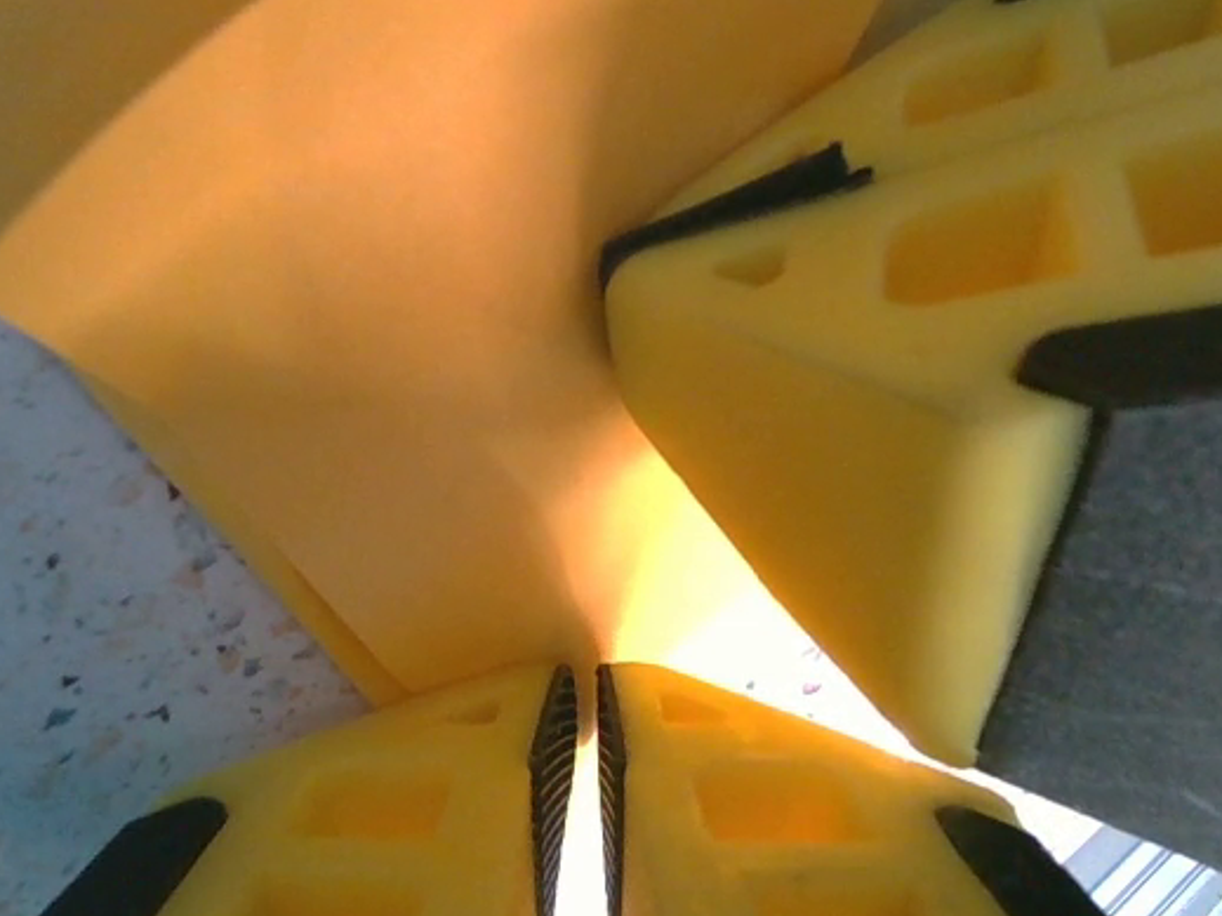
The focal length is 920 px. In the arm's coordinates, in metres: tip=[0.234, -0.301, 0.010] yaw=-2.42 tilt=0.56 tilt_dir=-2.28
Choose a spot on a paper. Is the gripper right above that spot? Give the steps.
Paper: pixel (427, 279)
Going straight down, the gripper lands at: (577, 707)
Error right in the picture ≈ -0.014 m
Error up in the picture ≈ 0.048 m
Picture right, in the arm's axes = (cos(yaw), sin(yaw)) = (cos(-2.42), sin(-2.42)) = (-0.751, -0.661)
Picture up, in the arm's axes = (-sin(yaw), cos(yaw)) = (0.661, -0.751)
Move = error right × picture right + error up × picture up = -0.014 × (-0.751, -0.661) + 0.048 × (0.661, -0.751) = (0.042, -0.027) m
New position = tip + move = (0.234, -0.301) + (0.042, -0.027) = (0.276, -0.328) m
Distance to move = √(0.042² + (-0.027)²) = 0.050 m
Lined up (within 0.02 m)? 0.050 ≥ 0.02, so no
